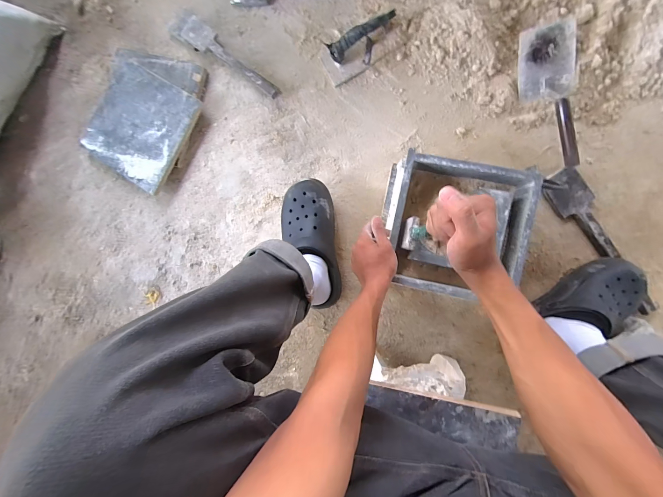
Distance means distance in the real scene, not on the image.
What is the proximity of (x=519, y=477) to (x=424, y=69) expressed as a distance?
2.386 ft

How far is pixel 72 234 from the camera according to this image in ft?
2.482

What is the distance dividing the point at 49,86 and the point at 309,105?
709 mm

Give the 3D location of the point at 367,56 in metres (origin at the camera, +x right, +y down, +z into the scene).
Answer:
(0.079, -0.427, 0.637)

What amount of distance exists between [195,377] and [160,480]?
0.211 ft

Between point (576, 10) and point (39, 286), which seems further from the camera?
point (39, 286)

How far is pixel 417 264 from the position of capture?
537mm

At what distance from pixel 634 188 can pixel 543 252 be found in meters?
0.232

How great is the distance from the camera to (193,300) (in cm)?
27.5

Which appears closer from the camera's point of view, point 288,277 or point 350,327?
point 350,327

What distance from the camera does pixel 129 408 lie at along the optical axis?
0.174m

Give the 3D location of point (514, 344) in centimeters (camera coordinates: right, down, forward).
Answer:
(19.1, 10.0, 29.9)

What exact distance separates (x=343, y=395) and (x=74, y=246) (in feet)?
2.839

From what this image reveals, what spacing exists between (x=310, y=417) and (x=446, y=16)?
0.754 m

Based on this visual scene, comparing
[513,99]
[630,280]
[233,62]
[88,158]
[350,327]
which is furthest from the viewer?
[88,158]

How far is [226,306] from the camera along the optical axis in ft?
1.018

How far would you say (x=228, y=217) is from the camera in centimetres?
68.8

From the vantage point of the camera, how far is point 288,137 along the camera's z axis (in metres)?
0.674

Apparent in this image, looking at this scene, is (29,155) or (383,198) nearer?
(383,198)

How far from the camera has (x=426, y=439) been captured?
15.01 inches

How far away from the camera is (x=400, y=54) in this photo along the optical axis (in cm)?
63.1

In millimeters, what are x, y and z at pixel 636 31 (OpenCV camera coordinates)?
(600, -429, 564)

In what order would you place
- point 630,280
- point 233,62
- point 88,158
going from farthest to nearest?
point 88,158 → point 233,62 → point 630,280
